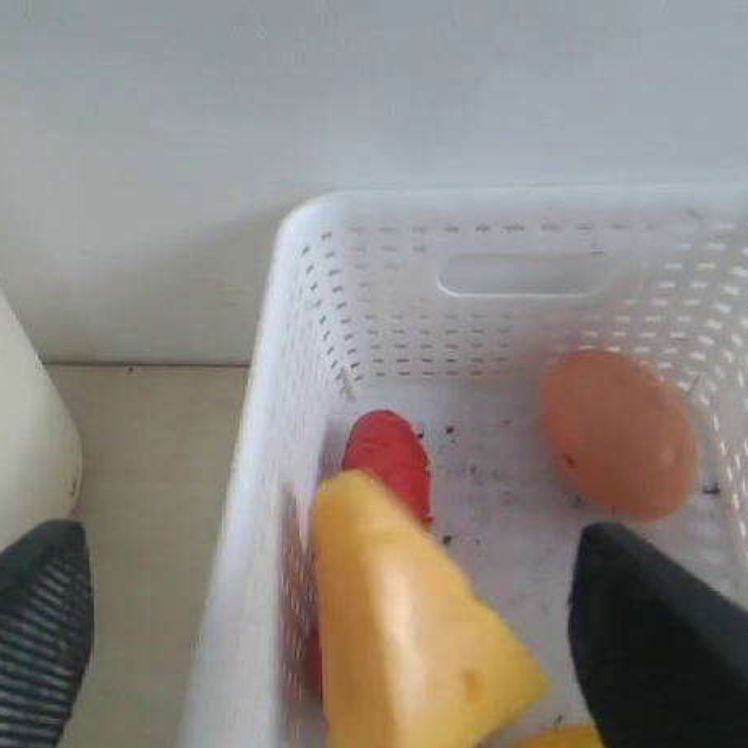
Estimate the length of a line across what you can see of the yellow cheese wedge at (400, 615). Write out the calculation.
True size ≈ 4.3 cm
Edges: (322, 682), (458, 567)
Apparent size = sqrt((458 - 322)^2 + (682 - 567)^2) = 178 px
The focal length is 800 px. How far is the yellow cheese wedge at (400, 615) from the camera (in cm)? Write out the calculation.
Distance = focal length * true size / apparent size = 800 * 4.3 / 178 = 19.3 cm
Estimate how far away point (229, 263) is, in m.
0.263
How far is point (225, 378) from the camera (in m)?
0.310
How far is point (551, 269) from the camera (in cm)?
24.3
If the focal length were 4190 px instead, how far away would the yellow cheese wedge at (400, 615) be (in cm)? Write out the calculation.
Distance = focal length * true size / apparent size = 4190 * 4.3 / 178 = 101.2 cm
